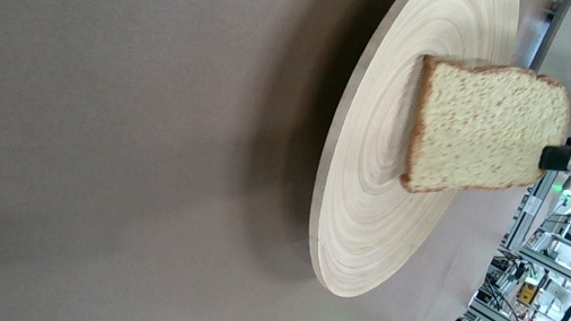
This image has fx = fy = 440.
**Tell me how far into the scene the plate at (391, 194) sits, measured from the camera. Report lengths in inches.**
16.5

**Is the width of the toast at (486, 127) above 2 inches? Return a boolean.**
True

